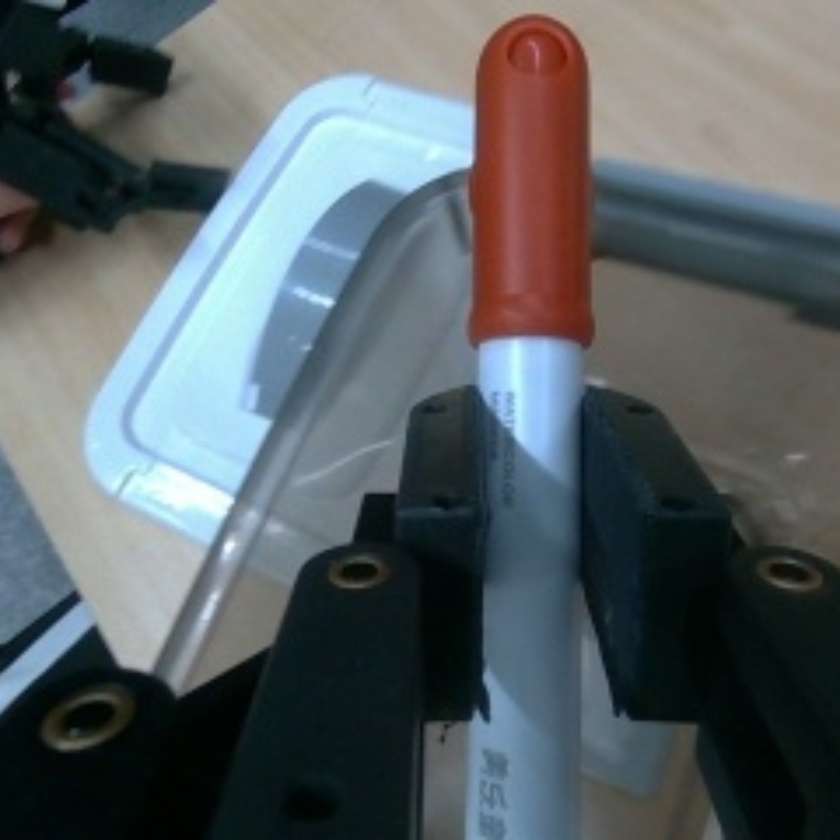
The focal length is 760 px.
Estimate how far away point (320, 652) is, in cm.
6.1
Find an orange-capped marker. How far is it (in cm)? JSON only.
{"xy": [530, 176], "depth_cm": 10.3}
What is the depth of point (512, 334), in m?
0.100
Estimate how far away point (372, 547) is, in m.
0.076
